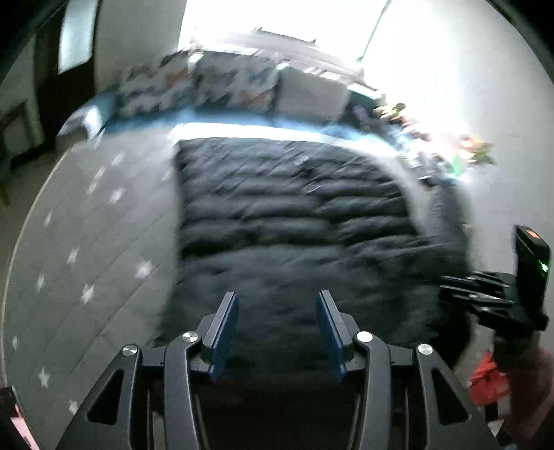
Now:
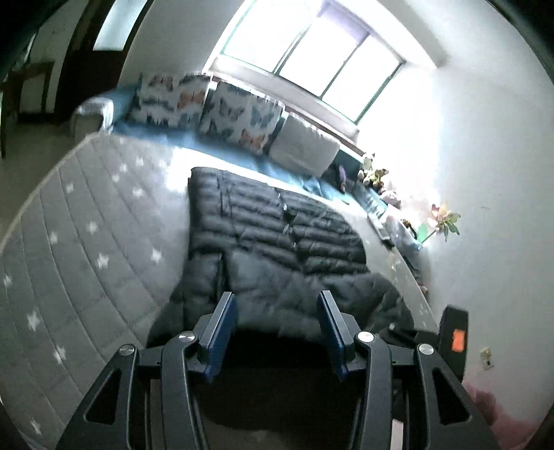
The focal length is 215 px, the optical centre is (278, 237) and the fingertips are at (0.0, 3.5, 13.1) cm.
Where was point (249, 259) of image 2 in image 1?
[253, 250]
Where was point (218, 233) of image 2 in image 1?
[212, 220]
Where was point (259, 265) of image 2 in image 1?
[266, 256]
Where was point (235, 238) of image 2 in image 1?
[238, 220]
